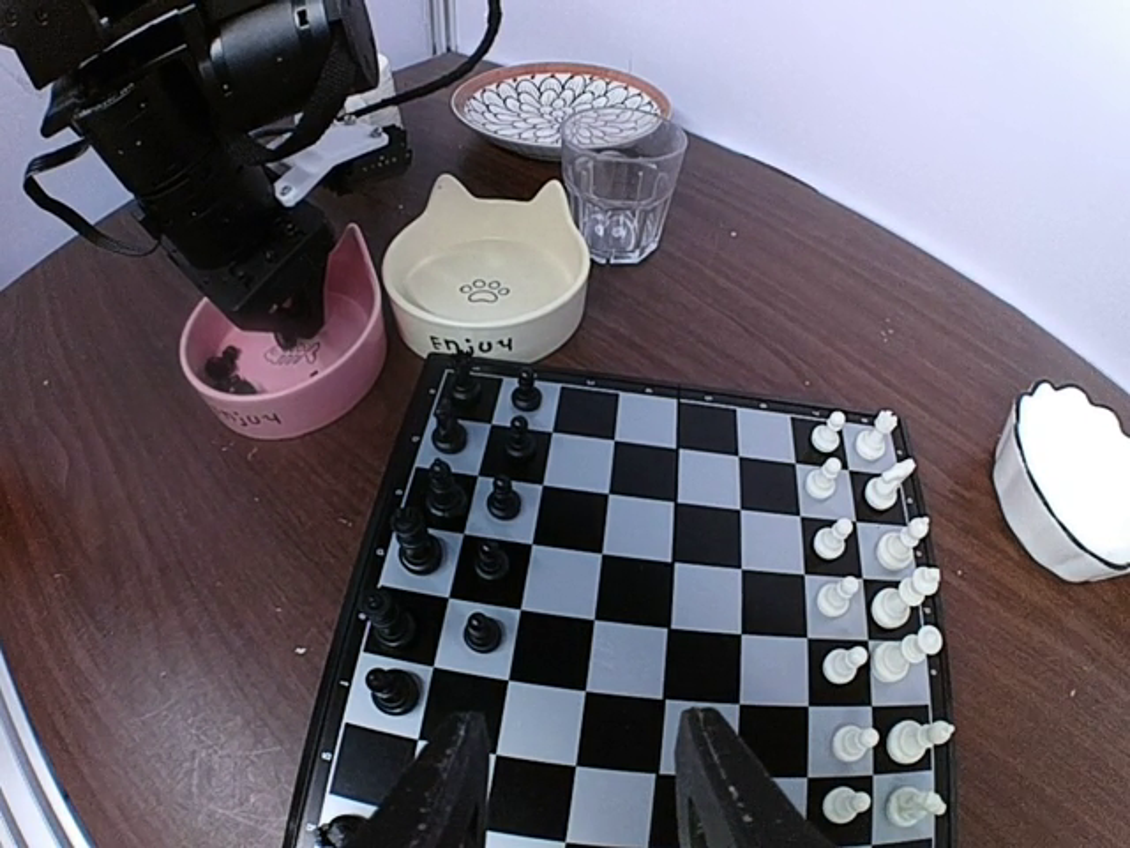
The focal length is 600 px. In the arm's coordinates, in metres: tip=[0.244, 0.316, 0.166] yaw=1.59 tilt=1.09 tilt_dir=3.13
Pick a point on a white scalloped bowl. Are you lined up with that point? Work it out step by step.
White scalloped bowl: at (1062, 472)
Where the gripper would land if lowered vertically: (569, 790)
Error right in the image ≈ 0.332 m
Error up in the image ≈ 0.148 m
Image right, in the arm's axes = (cos(yaw), sin(yaw)) = (cos(1.59), sin(1.59)) = (-0.019, 1.000)
Image up, in the arm's axes = (-sin(yaw), cos(yaw)) = (-1.000, -0.019)
Move = error right · image right + error up · image up = 0.332 · (-0.019, 1.000) + 0.148 · (-1.000, -0.019) = (-0.154, 0.329) m
Goal = tip + move = (0.244, 0.316) + (-0.154, 0.329) = (0.090, 0.645) m
Length of the move = √((-0.154)² + 0.329²) = 0.363 m
Lined up (within 0.02 m)? 0.363 ≥ 0.02, so no
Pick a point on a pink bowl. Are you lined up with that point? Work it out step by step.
Pink bowl: at (311, 384)
Where the gripper would land if lowered vertically: (569, 790)
Error right in the image ≈ -0.134 m
Error up in the image ≈ 0.183 m
Image right, in the arm's axes = (cos(yaw), sin(yaw)) = (cos(1.59), sin(1.59)) = (-0.019, 1.000)
Image up, in the arm's axes = (-sin(yaw), cos(yaw)) = (-1.000, -0.019)
Move = error right · image right + error up · image up = -0.134 · (-0.019, 1.000) + 0.183 · (-1.000, -0.019) = (-0.180, -0.137) m
Goal = tip + move = (0.244, 0.316) + (-0.180, -0.137) = (0.064, 0.179) m
Length of the move = √((-0.180)² + (-0.137)²) = 0.226 m
Lined up (within 0.02 m)? 0.226 ≥ 0.02, so no
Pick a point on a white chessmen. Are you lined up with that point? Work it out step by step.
White chessmen: at (892, 661)
Where the gripper would land if lowered vertically: (569, 790)
Error right in the image ≈ 0.143 m
Error up in the image ≈ 0.041 m
Image right, in the arm's axes = (cos(yaw), sin(yaw)) = (cos(1.59), sin(1.59)) = (-0.019, 1.000)
Image up, in the arm's axes = (-sin(yaw), cos(yaw)) = (-1.000, -0.019)
Move = error right · image right + error up · image up = 0.143 · (-0.019, 1.000) + 0.041 · (-1.000, -0.019) = (-0.044, 0.142) m
Goal = tip + move = (0.244, 0.316) + (-0.044, 0.142) = (0.200, 0.458) m
Length of the move = √((-0.044)² + 0.142²) = 0.149 m
Lined up (within 0.02 m)? 0.149 ≥ 0.02, so no
